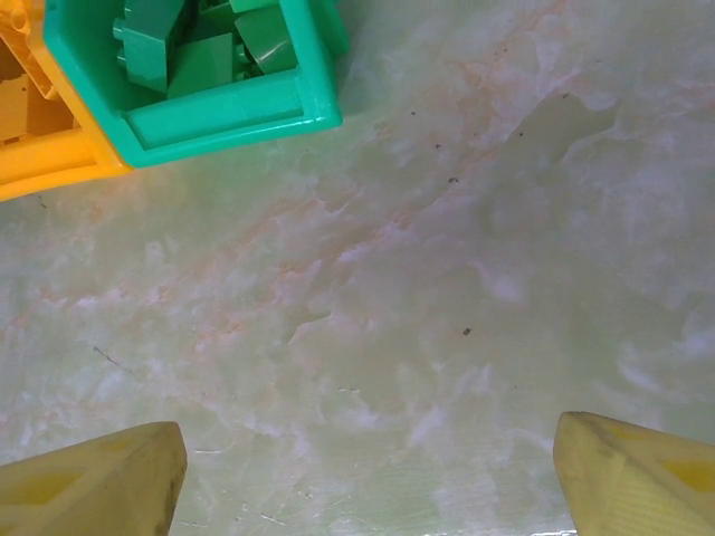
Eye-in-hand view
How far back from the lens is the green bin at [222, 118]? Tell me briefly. The depth is 8.1 inches.
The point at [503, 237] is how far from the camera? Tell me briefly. The camera is 7.8 inches from the point at [503, 237].
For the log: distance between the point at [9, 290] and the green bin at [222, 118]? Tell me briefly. I'd say 8.4 inches.
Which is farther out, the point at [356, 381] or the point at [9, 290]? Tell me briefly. Farther: the point at [9, 290]
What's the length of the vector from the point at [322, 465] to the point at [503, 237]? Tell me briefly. approx 5.5 inches
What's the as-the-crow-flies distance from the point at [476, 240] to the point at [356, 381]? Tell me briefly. It's about 3.5 inches.
